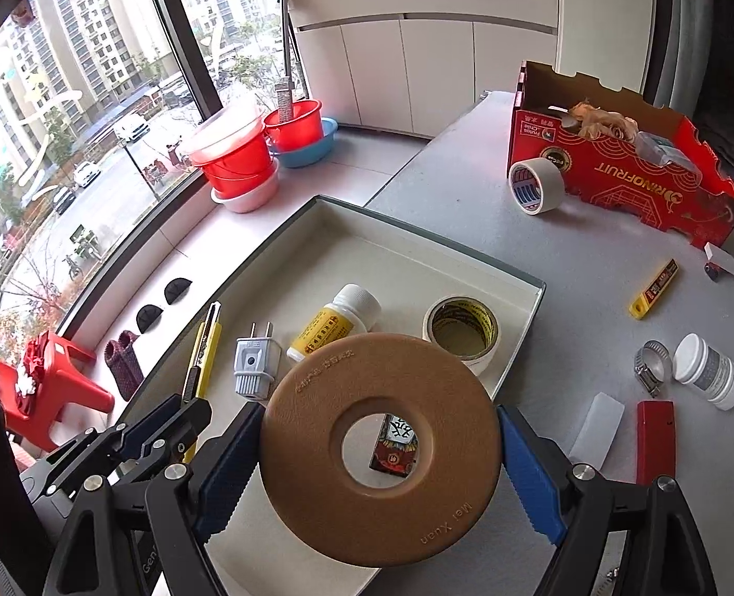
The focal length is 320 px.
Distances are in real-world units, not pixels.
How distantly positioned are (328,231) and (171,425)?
8.40 inches

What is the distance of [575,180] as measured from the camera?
0.264 meters

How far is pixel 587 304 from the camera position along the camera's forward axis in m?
0.212

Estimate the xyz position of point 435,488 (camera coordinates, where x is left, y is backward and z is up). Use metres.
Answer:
(-0.021, -0.085, -0.059)

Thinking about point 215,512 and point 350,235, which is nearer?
point 215,512

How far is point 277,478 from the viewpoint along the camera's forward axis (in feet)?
0.287

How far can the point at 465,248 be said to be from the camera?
21.6cm

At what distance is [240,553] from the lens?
0.148 m

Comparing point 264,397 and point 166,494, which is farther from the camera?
point 264,397

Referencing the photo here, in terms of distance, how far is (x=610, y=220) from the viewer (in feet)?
0.843

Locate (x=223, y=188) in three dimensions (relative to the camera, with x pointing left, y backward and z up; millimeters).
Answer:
(594, -1179, 457)

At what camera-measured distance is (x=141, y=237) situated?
1117 mm

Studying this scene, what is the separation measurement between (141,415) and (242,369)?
4.14 inches

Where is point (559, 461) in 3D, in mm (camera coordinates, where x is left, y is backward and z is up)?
(-53, -68, -44)

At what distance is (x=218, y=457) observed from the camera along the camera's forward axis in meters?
0.073

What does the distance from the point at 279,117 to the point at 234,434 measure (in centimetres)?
153.3

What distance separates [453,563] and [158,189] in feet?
5.234

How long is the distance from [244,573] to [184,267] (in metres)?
1.275

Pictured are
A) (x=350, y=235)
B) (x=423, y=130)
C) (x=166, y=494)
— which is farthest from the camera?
(x=423, y=130)

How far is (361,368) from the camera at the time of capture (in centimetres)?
10.7

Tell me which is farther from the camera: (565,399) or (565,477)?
(565,399)

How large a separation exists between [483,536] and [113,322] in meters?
1.554

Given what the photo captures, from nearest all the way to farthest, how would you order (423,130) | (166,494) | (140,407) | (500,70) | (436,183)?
1. (166,494)
2. (140,407)
3. (436,183)
4. (500,70)
5. (423,130)
